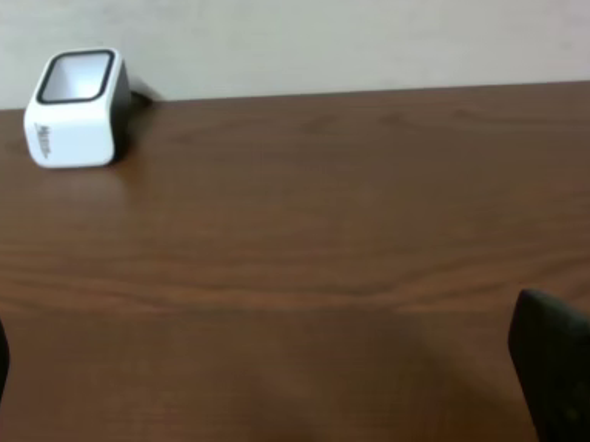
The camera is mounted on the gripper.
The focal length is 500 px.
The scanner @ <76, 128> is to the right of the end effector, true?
No

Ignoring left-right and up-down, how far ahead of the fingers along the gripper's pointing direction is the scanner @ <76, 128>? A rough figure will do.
37cm

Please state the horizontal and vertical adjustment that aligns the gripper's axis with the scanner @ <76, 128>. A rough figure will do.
Left by 16cm, then down by 10cm

